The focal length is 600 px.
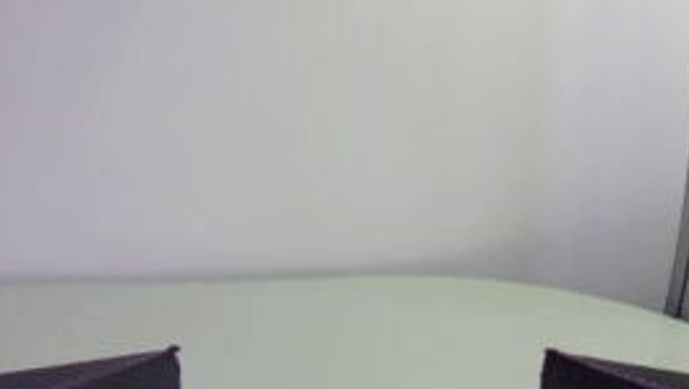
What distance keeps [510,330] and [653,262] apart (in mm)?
432

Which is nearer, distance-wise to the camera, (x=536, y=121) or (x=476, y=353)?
(x=476, y=353)

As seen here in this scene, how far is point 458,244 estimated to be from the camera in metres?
0.904

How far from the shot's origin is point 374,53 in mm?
816

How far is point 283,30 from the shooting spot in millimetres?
796

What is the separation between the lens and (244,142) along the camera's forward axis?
832mm

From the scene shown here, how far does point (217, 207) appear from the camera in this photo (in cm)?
85.3

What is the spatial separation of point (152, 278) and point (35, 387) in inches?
33.35

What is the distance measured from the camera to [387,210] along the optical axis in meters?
0.879

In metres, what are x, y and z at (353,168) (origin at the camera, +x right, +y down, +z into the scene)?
(0.013, -0.038, 0.857)

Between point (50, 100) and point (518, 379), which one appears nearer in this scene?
point (518, 379)

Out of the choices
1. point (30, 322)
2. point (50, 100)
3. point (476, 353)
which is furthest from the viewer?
point (50, 100)

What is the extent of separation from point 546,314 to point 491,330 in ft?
0.289

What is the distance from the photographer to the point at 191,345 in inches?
26.42

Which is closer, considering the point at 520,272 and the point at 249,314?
the point at 249,314

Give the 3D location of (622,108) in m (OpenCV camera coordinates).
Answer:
(0.443, -0.141, 0.872)

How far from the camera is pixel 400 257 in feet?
2.953

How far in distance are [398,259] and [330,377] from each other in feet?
1.050

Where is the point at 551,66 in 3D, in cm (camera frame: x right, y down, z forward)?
(31.1, -19.5, 84.5)

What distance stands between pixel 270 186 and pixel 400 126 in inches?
8.10

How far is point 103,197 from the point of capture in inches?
32.70

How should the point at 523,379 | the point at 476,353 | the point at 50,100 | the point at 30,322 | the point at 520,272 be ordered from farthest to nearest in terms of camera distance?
the point at 520,272, the point at 50,100, the point at 30,322, the point at 476,353, the point at 523,379

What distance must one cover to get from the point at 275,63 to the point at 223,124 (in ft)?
0.365
